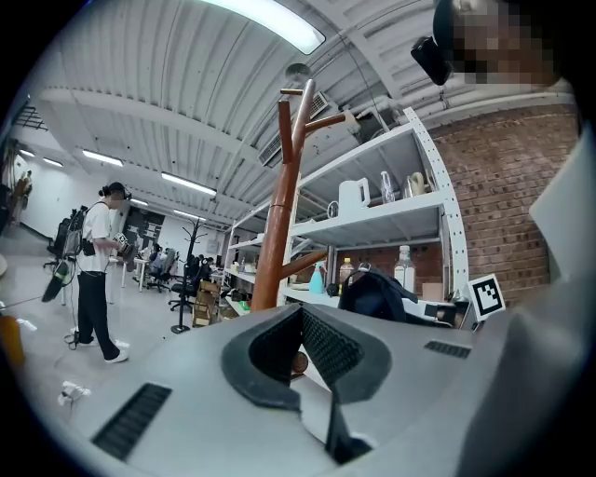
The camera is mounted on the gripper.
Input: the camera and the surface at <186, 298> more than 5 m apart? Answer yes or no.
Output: no
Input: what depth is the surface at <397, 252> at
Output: ~0.98 m
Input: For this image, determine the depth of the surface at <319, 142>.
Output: ~1.43 m
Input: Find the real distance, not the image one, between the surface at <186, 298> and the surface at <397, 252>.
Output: ~3.67 m
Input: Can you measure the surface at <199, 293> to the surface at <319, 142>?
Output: ~2.96 m
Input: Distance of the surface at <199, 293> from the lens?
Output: ~2.08 m
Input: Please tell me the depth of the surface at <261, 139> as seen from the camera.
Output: ~1.82 m
